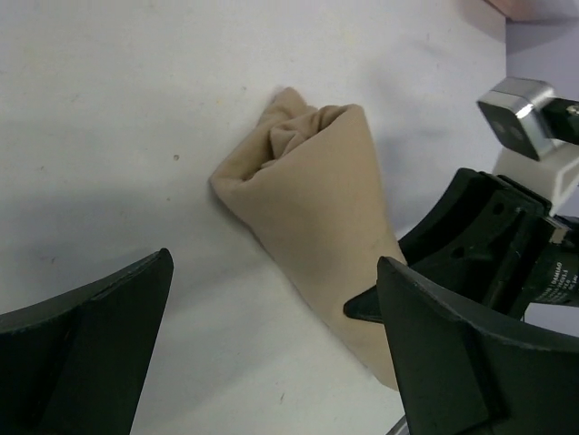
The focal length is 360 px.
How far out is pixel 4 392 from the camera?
0.203 feet

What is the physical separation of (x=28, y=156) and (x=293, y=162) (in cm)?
11.8

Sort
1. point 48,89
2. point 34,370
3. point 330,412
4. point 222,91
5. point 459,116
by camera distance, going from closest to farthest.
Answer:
point 34,370 → point 48,89 → point 222,91 → point 330,412 → point 459,116

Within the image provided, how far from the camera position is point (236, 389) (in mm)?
224

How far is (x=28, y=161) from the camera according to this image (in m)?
0.143

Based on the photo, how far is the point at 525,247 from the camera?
0.205 meters

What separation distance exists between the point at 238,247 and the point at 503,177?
182mm

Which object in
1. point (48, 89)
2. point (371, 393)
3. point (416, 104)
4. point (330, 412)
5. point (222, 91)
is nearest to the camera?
point (48, 89)

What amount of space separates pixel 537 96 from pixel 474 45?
346 millimetres

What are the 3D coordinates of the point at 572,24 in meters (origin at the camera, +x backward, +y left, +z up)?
(-0.571, -0.463, 0.316)

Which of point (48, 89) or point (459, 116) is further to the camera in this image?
point (459, 116)

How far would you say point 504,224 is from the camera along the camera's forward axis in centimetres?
20.0

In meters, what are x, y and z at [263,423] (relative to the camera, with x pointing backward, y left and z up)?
(-0.241, 0.018, -0.142)

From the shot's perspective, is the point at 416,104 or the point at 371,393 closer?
the point at 371,393

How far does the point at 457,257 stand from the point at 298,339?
12.6cm

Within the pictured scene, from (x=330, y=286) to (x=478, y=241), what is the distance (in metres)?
0.093

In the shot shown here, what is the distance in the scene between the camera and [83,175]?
15.8 centimetres

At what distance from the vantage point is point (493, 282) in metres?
0.211

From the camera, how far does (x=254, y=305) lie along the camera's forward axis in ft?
0.758

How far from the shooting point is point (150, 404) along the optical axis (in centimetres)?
18.5

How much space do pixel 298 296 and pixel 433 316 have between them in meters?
0.173

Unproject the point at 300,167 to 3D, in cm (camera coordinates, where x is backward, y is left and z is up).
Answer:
(-18.7, -0.6, 2.7)
